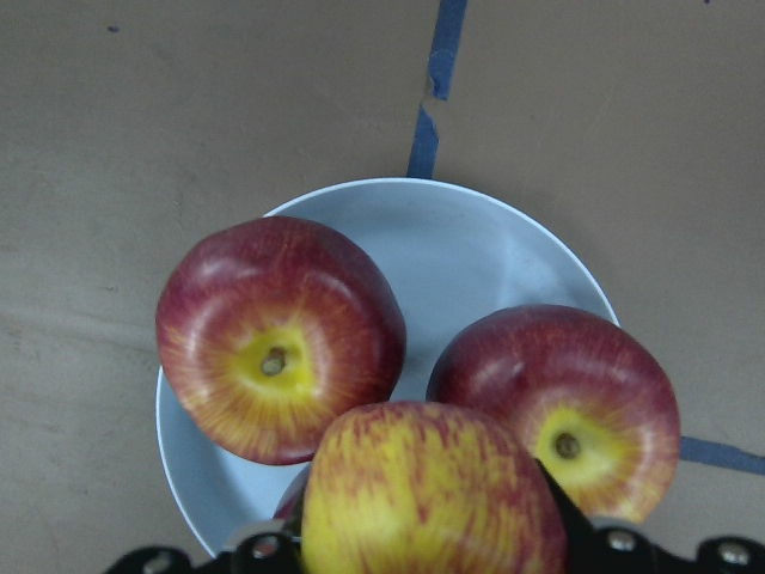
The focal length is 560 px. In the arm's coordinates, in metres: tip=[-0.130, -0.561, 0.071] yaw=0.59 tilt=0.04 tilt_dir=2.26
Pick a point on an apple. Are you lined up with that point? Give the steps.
Apple: at (282, 331)
Spot straight below the gripper: (415, 413)
Offset right in the image ≈ -0.040 m
Offset up in the image ≈ 0.046 m
Image right, in the arm's axes = (cos(yaw), sin(yaw)) = (cos(0.59), sin(0.59)) = (0.831, 0.556)
Image up, in the arm's axes = (-sin(yaw), cos(yaw)) = (-0.556, 0.831)
Move = offset right * image right + offset up * image up = -0.040 * (0.831, 0.556) + 0.046 * (-0.556, 0.831) = (-0.059, 0.016) m
New position = tip + move = (-0.130, -0.561) + (-0.059, 0.016) = (-0.189, -0.545) m
Length of the move = sqrt((-0.059)^2 + 0.016^2) = 0.061 m
Lined up (within 0.02 m)? 0.061 >= 0.02, so no
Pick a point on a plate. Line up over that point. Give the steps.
Plate: at (460, 256)
Spot straight below the gripper: (415, 413)
Offset right in the image ≈ 0.018 m
Offset up in the image ≈ 0.066 m
Image right, in the arm's axes = (cos(yaw), sin(yaw)) = (cos(0.59), sin(0.59)) = (0.831, 0.556)
Image up, in the arm's axes = (-sin(yaw), cos(yaw)) = (-0.556, 0.831)
Move = offset right * image right + offset up * image up = 0.018 * (0.831, 0.556) + 0.066 * (-0.556, 0.831) = (-0.022, 0.065) m
New position = tip + move = (-0.130, -0.561) + (-0.022, 0.065) = (-0.152, -0.496) m
Length of the move = sqrt((-0.022)^2 + 0.065^2) = 0.069 m
Lined up to begin with (within 0.02 m)? 0.069 >= 0.02, so no
